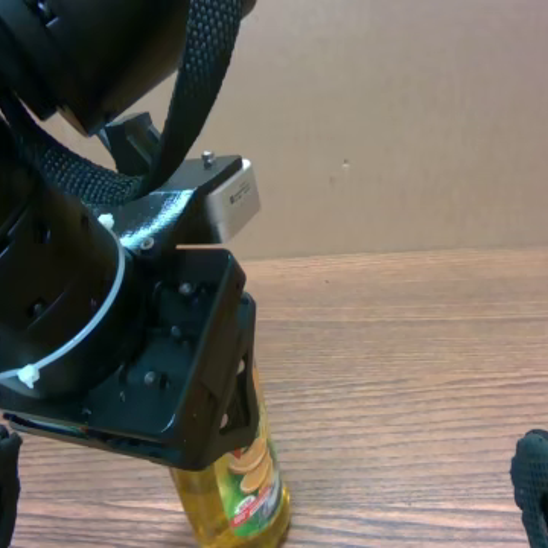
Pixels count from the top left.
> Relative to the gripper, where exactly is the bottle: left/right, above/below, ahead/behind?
2.3cm to the left, 12.8cm down, 10.2cm forward
